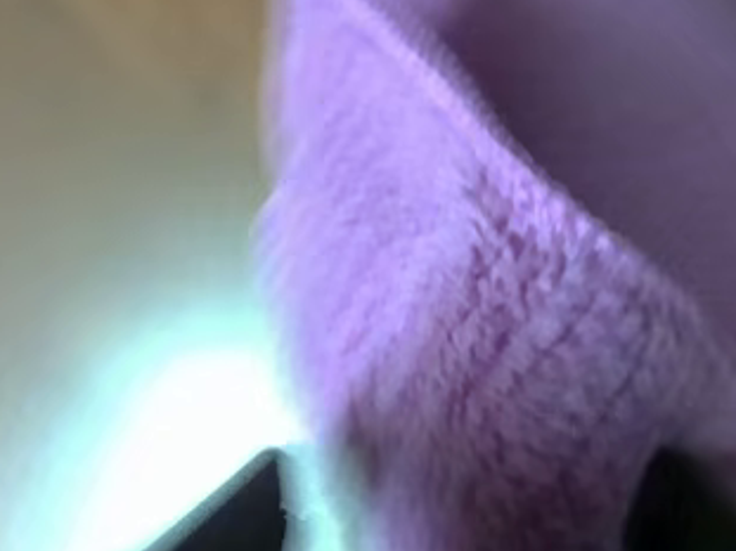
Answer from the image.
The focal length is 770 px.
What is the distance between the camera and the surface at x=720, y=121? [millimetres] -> 216 mm
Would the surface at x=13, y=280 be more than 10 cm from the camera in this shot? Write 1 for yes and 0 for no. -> 1
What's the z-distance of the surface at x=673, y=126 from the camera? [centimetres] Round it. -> 22 cm
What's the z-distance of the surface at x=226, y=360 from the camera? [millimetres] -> 281 mm
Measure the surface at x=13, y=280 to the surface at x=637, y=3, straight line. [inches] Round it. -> 10 in
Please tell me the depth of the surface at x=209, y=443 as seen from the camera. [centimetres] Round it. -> 28 cm
